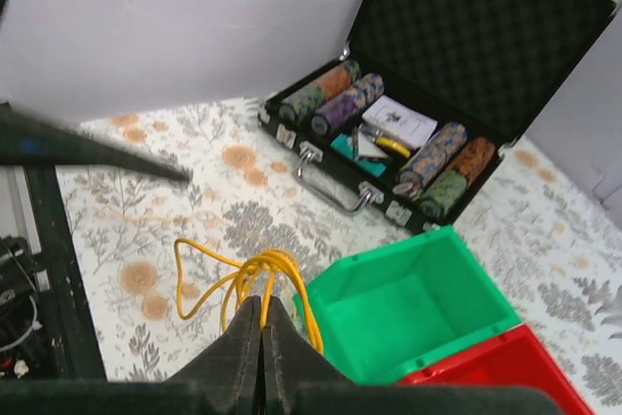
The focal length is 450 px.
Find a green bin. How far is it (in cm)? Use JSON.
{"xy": [397, 307], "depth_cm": 49.6}
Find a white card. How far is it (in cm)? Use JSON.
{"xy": [404, 124], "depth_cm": 64.4}
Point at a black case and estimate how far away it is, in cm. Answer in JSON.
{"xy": [475, 49], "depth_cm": 61.3}
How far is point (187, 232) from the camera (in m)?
0.515
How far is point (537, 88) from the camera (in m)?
0.588
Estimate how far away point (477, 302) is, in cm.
44.9
